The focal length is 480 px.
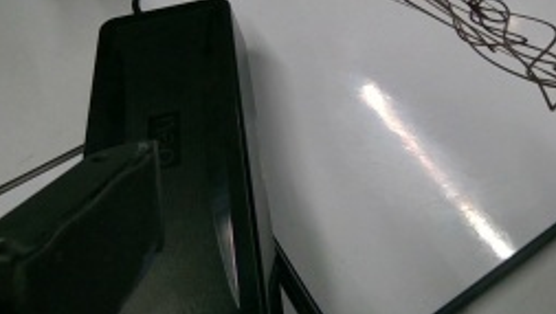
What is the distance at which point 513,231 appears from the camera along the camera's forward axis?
14.2cm

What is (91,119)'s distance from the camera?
15.8 cm

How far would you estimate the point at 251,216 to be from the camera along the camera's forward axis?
13.1 centimetres

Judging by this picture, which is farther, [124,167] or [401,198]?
[401,198]

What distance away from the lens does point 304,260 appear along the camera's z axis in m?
0.152

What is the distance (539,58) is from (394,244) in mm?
97

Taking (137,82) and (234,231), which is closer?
(234,231)

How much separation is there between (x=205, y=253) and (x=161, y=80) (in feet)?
0.210

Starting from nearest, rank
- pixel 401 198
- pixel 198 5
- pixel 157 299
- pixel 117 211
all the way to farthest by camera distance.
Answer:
1. pixel 117 211
2. pixel 157 299
3. pixel 401 198
4. pixel 198 5

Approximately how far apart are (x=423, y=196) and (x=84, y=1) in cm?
19.5

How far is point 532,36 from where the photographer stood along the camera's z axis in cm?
18.1

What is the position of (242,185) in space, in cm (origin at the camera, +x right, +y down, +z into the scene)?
(-0.9, 0.8, 13.5)

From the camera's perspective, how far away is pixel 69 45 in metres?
0.232

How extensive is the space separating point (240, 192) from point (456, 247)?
68mm

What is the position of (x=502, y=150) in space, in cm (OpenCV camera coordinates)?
(7.7, -0.2, 15.7)

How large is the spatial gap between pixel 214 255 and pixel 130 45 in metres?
0.088

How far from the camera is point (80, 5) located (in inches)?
9.76

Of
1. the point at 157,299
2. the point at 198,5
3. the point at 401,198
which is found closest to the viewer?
the point at 157,299

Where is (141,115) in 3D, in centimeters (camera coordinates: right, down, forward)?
(-4.2, -1.3, 15.5)

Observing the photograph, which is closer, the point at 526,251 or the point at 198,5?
the point at 526,251

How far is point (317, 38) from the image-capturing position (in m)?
0.202

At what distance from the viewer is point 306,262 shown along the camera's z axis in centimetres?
15.1

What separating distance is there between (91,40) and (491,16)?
0.181 m
